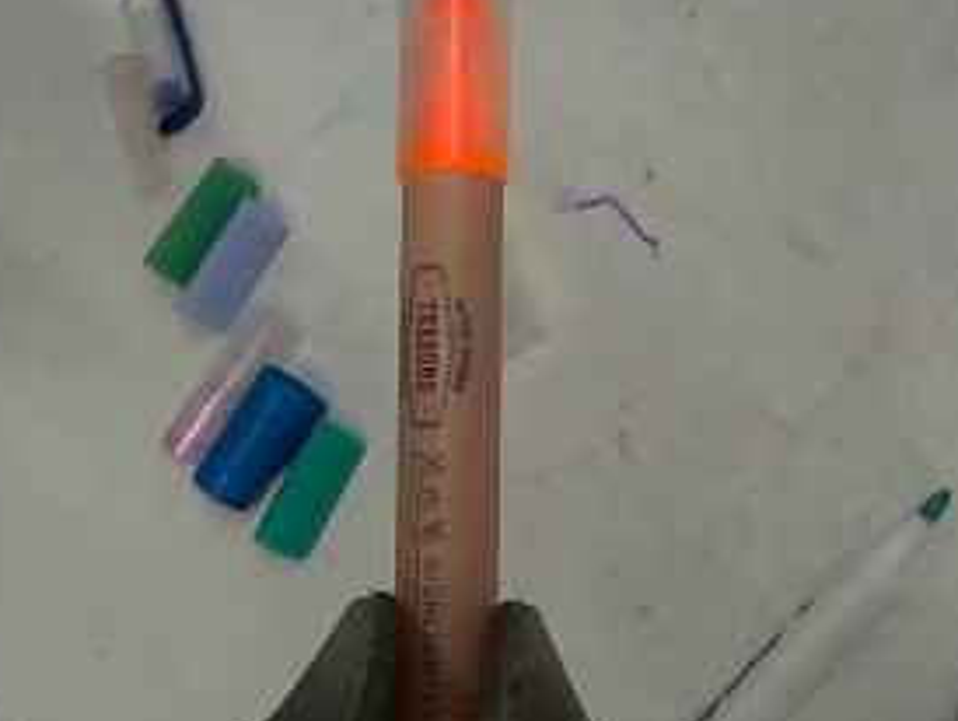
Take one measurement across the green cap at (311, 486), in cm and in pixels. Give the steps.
Actual span: about 3.1 cm
Edges: (279, 551), (342, 426)
Span in pixels = sqrt((342 - 279)^2 + (551 - 426)^2) = 140 px
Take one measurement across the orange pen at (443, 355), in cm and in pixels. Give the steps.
Actual span: about 1.1 cm
Edges: (401, 355), (502, 355)
Span in pixels = 502 - 401 = 101 px
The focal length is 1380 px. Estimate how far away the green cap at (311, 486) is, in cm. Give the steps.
Depth = focal length * actual span / span in pixels = 1380 * 3.1 / 140 = 30.6 cm
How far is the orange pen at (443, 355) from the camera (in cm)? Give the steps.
Depth = focal length * actual span / span in pixels = 1380 * 1.1 / 101 = 15.0 cm
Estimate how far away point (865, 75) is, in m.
0.270
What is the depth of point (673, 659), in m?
0.272
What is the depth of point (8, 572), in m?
0.338
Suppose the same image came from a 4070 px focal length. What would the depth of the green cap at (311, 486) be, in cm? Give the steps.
Depth = focal length * actual span / span in pixels = 4070 * 3.1 / 140 = 90.1 cm
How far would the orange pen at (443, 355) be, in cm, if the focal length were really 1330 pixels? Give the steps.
Depth = focal length * actual span / span in pixels = 1330 * 1.1 / 101 = 14.5 cm
